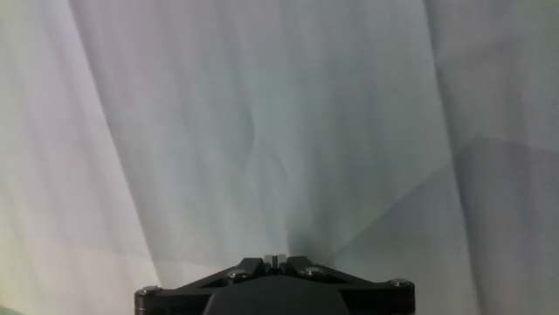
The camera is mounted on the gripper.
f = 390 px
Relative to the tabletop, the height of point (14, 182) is 0.0 centimetres.
